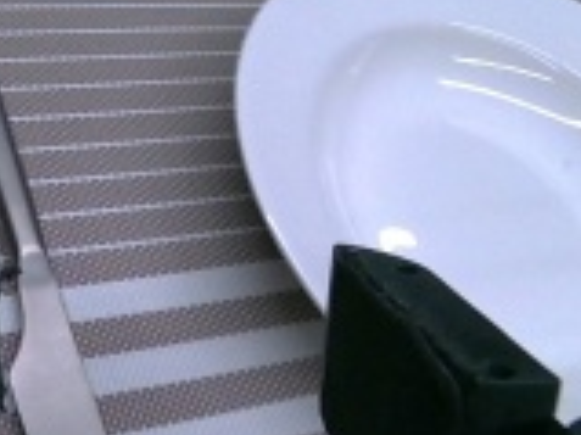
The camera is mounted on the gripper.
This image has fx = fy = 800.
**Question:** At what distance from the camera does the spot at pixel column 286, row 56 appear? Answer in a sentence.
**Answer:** The spot at pixel column 286, row 56 appears at a camera distance of 0.267 meters.

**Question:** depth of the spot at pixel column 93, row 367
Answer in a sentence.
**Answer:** The distance between the lens and the spot at pixel column 93, row 367 is 0.211 meters.

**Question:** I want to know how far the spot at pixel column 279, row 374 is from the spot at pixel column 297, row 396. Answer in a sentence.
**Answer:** The distance separating the spot at pixel column 279, row 374 and the spot at pixel column 297, row 396 is roughly 0.008 meters.

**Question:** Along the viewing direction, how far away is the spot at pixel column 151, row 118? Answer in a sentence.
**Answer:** Measured from the camera, the spot at pixel column 151, row 118 is 0.270 meters away.

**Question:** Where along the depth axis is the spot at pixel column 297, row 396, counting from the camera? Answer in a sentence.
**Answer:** The range from the camera to the spot at pixel column 297, row 396 is 0.235 meters.

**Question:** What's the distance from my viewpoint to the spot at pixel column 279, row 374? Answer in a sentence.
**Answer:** The range from the camera to the spot at pixel column 279, row 374 is 0.236 meters.

